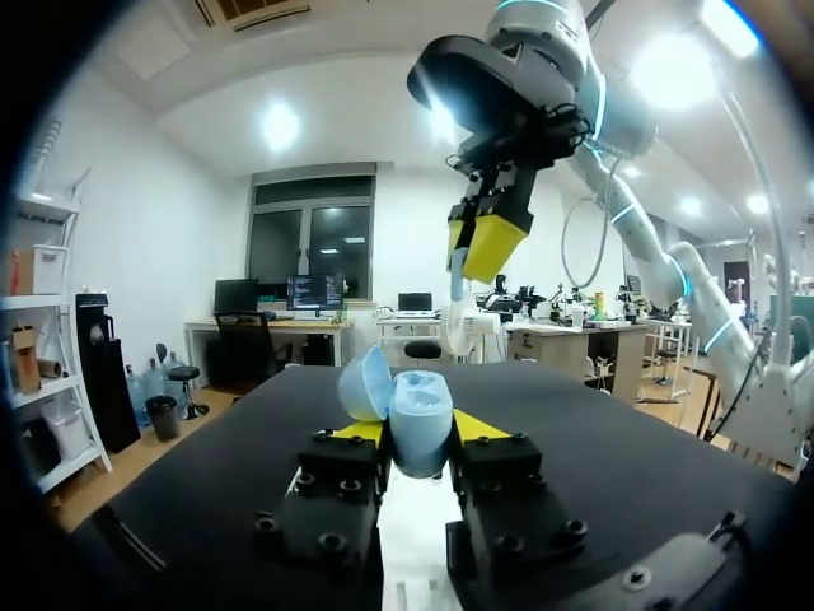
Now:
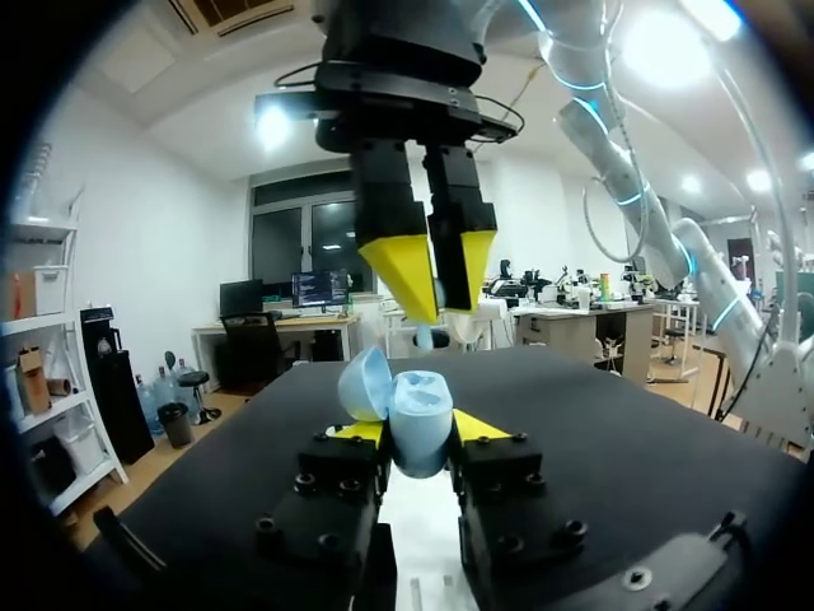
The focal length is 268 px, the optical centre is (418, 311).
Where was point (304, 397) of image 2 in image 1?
[295, 400]
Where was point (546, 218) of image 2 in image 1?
[544, 235]
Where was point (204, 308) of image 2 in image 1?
[198, 304]
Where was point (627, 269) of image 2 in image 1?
[622, 289]
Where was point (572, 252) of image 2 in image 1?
[569, 270]
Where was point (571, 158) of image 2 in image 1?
[573, 176]
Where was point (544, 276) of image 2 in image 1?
[539, 293]
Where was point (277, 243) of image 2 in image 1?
[275, 244]
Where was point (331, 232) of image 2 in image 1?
[329, 236]
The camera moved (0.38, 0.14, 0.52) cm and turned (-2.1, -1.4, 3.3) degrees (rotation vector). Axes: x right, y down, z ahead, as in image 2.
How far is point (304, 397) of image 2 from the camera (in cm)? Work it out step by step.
Match in image 1: (295, 400)
Lens distortion: too large to triangulate
Depth by eye ≈ 42.9 cm
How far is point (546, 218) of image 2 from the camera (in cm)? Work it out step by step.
Match in image 1: (544, 235)
Lens distortion: too large to triangulate
Depth by eye ≈ 273.4 cm
